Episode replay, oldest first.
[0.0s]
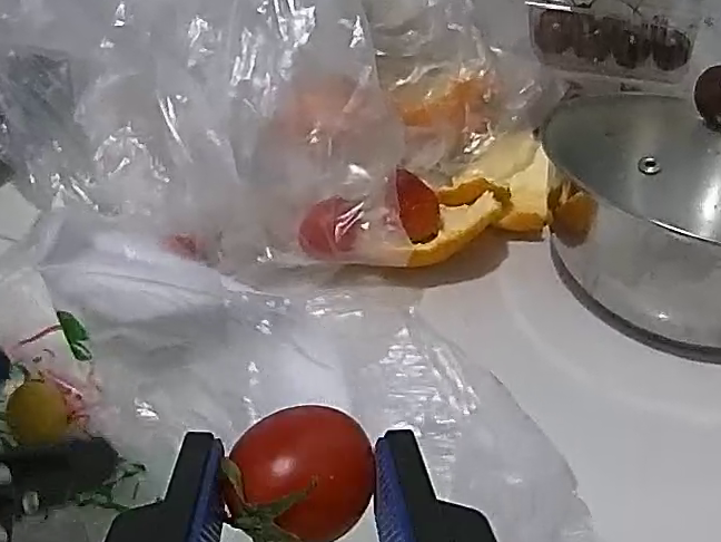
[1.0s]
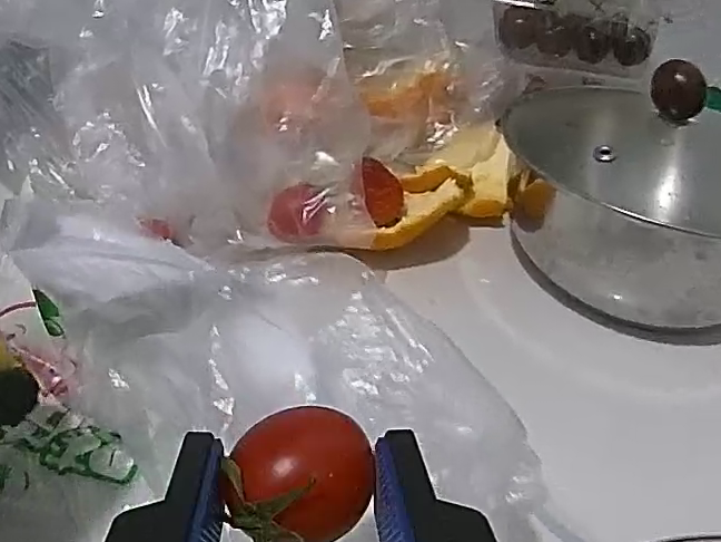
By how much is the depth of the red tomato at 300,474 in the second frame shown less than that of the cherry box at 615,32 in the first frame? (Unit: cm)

27.8 centimeters

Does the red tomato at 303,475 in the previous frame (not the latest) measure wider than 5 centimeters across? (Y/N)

N

